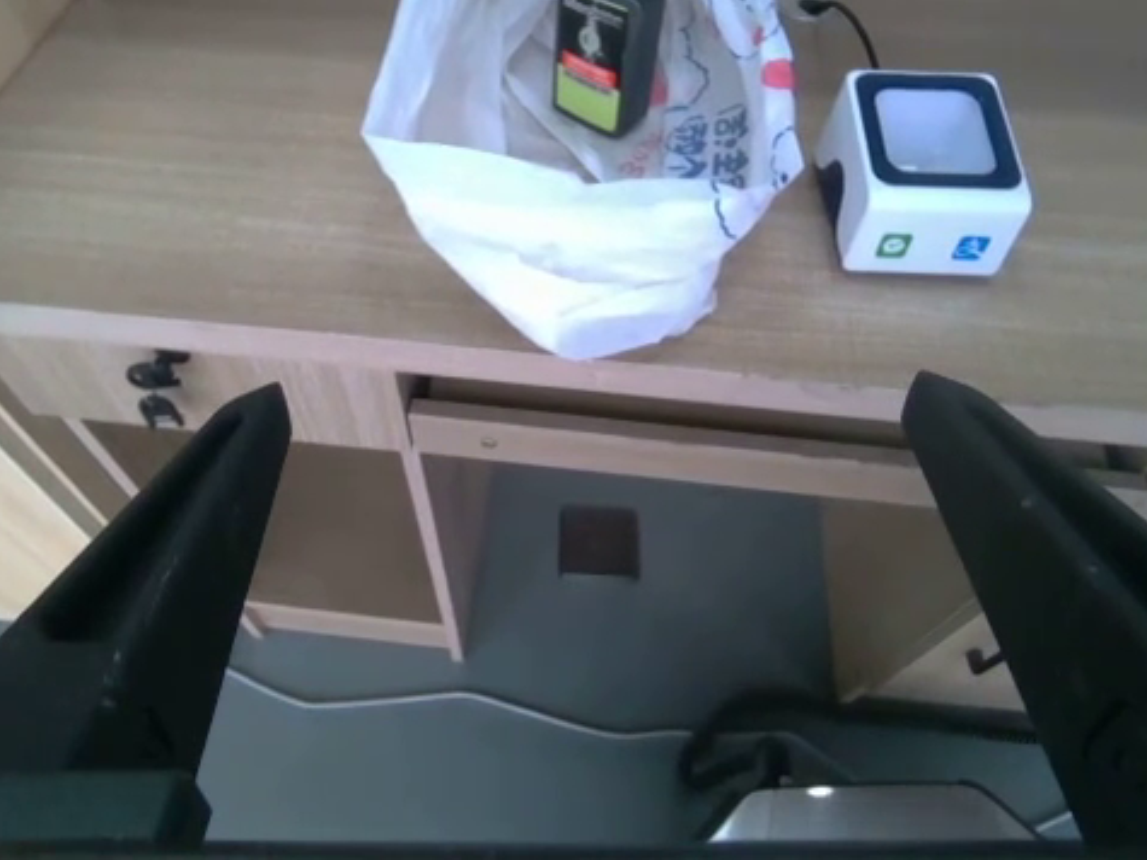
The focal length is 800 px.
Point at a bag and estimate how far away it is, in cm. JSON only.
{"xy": [585, 223], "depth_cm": 40.6}
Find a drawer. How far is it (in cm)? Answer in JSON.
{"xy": [66, 375], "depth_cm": 53.9}
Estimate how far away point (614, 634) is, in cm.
109.4
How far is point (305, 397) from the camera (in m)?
0.533
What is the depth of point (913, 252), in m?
0.466
